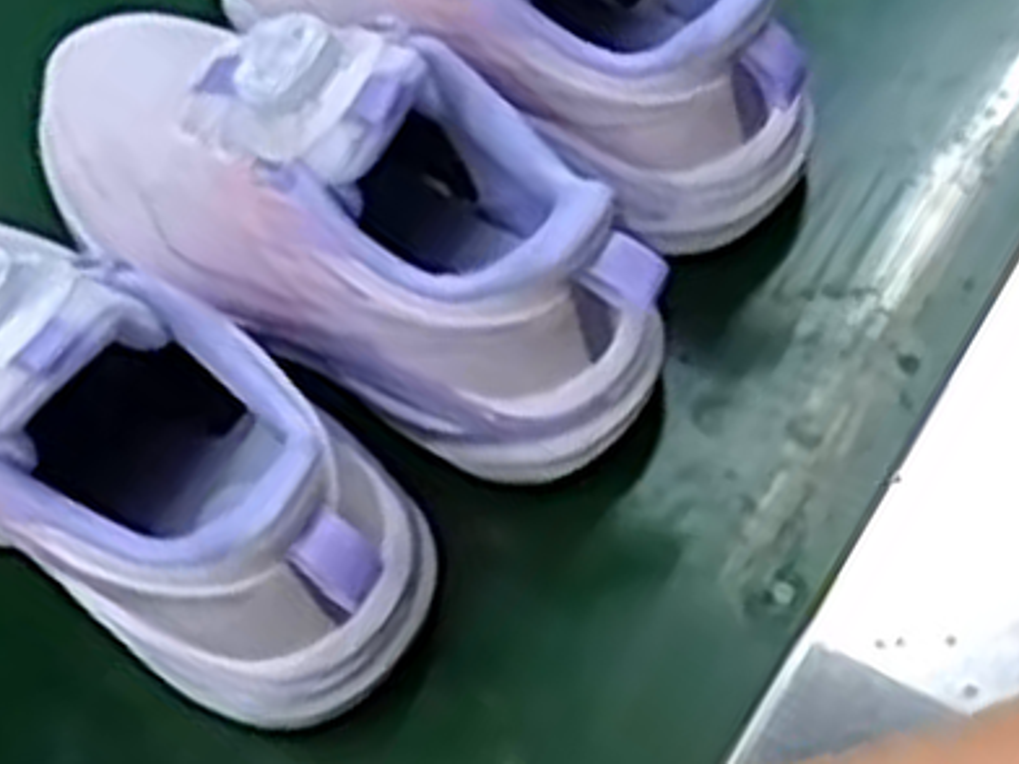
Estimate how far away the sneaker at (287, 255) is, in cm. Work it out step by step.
Edge pixels: (62, 39), (656, 387)
Physical size across the view: about 19.1 cm
Size in the image = sqrt((656 - 62)^2 + (387 - 39)^2) = 688 px
Focal length: about 1850 px
Depth = focal length * physical size / size in the image = 1850 * 19.1 / 688 = 51.4 cm
